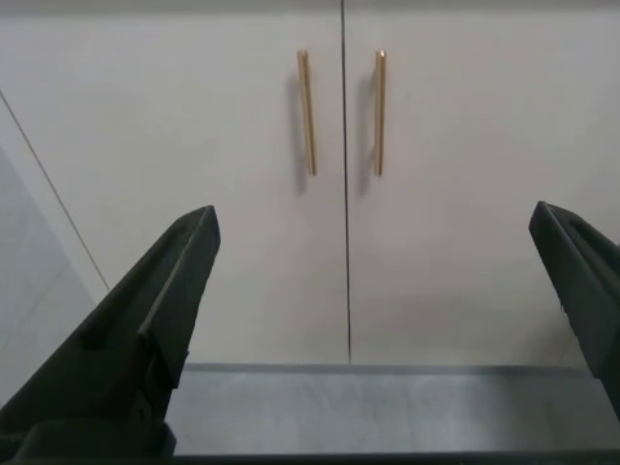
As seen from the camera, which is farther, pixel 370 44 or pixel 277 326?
pixel 277 326

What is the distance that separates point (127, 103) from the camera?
542 millimetres

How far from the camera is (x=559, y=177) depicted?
1.810 ft

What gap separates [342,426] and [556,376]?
1.660 ft

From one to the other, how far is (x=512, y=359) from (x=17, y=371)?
0.855 meters

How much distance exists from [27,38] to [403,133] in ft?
1.465

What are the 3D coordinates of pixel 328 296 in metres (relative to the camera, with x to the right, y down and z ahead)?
(0.034, 0.112, 0.747)

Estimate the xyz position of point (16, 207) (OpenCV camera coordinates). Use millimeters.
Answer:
(-410, -35, 624)

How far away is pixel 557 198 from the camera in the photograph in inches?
22.55

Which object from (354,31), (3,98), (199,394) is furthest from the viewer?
(199,394)

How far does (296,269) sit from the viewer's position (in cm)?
70.8

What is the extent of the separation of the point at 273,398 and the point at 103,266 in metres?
0.474

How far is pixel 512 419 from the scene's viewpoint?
2.850 feet

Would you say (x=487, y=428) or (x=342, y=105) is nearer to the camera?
(x=342, y=105)

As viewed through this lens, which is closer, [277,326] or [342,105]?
[342,105]

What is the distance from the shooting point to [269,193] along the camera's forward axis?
0.611m

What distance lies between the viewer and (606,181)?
1.802 feet

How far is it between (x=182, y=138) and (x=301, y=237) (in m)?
0.220

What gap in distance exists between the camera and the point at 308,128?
0.504m

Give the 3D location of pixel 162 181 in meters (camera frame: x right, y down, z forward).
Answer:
(-0.206, -0.072, 0.612)

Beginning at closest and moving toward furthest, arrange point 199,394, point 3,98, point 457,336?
point 3,98 < point 457,336 < point 199,394

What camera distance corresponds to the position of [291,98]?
1.700 feet

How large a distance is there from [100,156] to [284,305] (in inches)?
14.79
